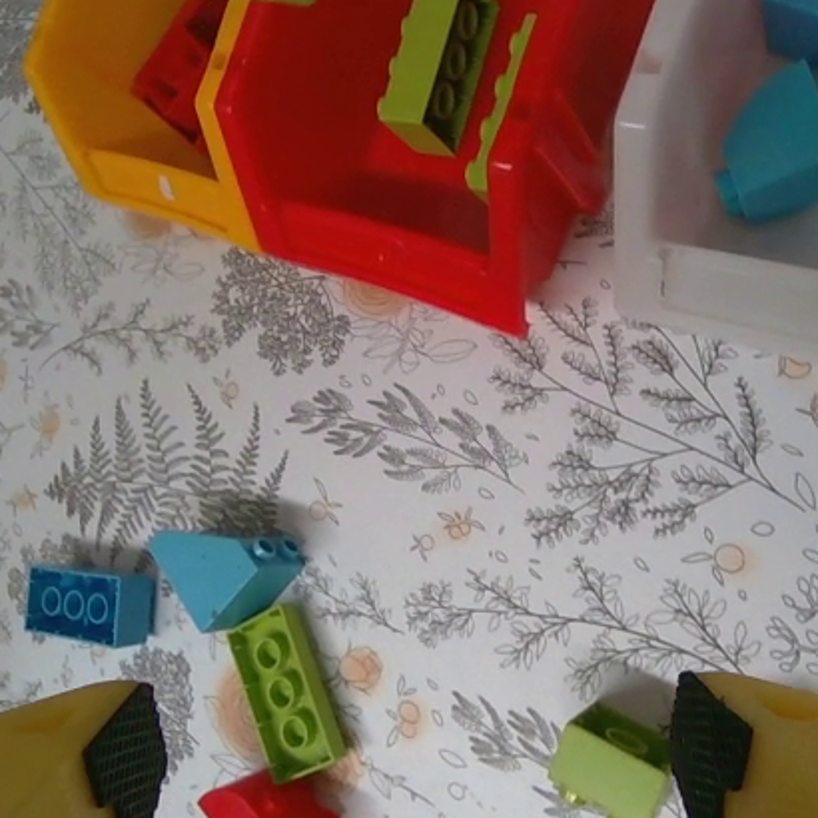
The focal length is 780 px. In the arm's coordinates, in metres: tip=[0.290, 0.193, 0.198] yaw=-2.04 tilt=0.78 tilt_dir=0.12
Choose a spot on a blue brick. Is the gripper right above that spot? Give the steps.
Blue brick: pixel (74, 605)
Where the gripper would land: (686, 614)
Error right in the image ≈ -0.270 m
Error up in the image ≈ 0.002 m
Image right, in the arm's axes = (cos(yaw), sin(yaw)) = (cos(-2.04), sin(-2.04)) = (-0.452, -0.892)
Image up, in the arm's axes = (-sin(yaw), cos(yaw)) = (0.892, -0.452)
Move = error right × image right + error up × image up = -0.270 × (-0.452, -0.892) + 0.002 × (0.892, -0.452) = (0.124, 0.240) m
Target = tip + move = (0.290, 0.193) + (0.124, 0.240) = (0.414, 0.433) m
Distance to move = √(0.124² + 0.240²) = 0.270 m
Lined up (within 0.02 m)? 0.270 ≥ 0.02, so no
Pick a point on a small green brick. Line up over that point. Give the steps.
Small green brick: pixel (447, 28)
Where the gripper would land: (686, 614)
Error right in the image ≈ -0.058 m
Error up in the image ≈ 0.209 m
Image right, in the arm's axes = (cos(yaw), sin(yaw)) = (cos(-2.04), sin(-2.04)) = (-0.452, -0.892)
Image up, in the arm's axes = (-sin(yaw), cos(yaw)) = (0.892, -0.452)
Move = error right × image right + error up × image up = -0.058 × (-0.452, -0.892) + 0.209 × (0.892, -0.452) = (0.213, -0.043) m
Target = tip + move = (0.290, 0.193) + (0.213, -0.043) = (0.503, 0.150) m
Distance to move = √(0.213² + (-0.043)²) = 0.217 m
Lined up before the move (within 0.02 m)? 0.217 ≥ 0.02, so no
